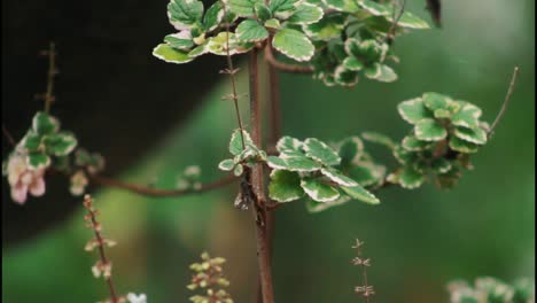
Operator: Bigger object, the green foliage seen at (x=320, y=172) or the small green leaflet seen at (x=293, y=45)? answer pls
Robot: green foliage
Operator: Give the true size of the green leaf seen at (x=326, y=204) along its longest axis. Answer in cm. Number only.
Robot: 2.4
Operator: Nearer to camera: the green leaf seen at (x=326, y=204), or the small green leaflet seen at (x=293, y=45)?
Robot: small green leaflet
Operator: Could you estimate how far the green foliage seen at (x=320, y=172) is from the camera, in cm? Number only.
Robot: 56.2
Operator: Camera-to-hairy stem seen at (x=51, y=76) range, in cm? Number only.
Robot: 66.3
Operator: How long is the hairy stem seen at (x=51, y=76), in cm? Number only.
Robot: 3.9
